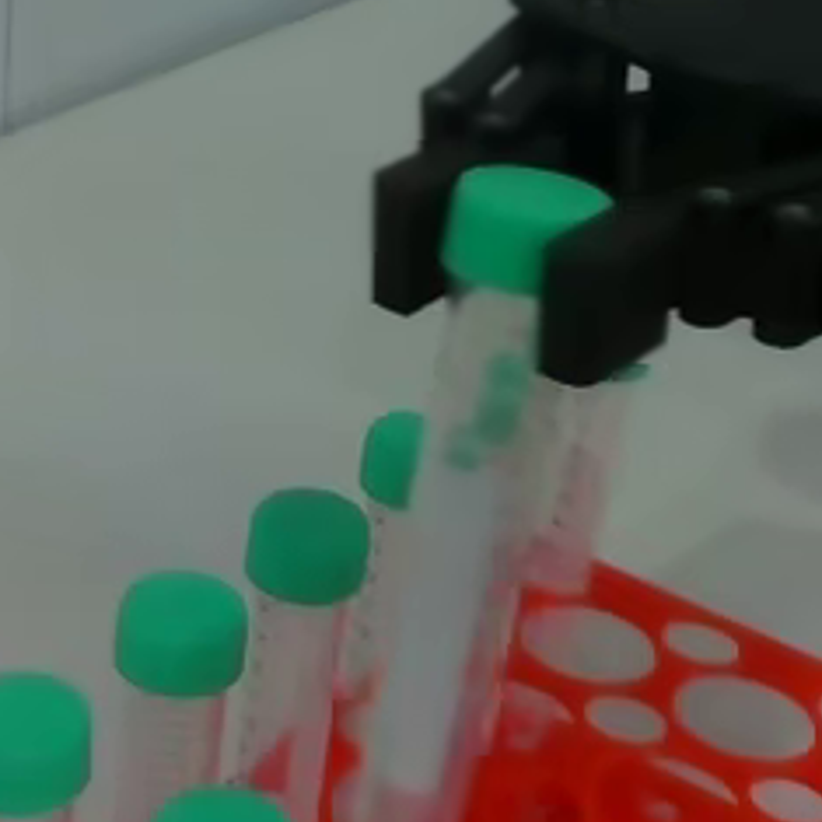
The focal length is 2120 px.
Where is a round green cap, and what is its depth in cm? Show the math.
Position in the image: (19, 743)
Edges: (19, 673), (19, 816)
Span in pixels = 816 - 673 = 143 px
Actual span ≈ 2.1 cm
Depth = focal length * actual span / span in pixels = 2120 * 2.1 / 143 = 31.1 cm
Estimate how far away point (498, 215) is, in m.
0.319
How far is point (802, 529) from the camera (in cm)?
60.8
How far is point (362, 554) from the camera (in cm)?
36.6
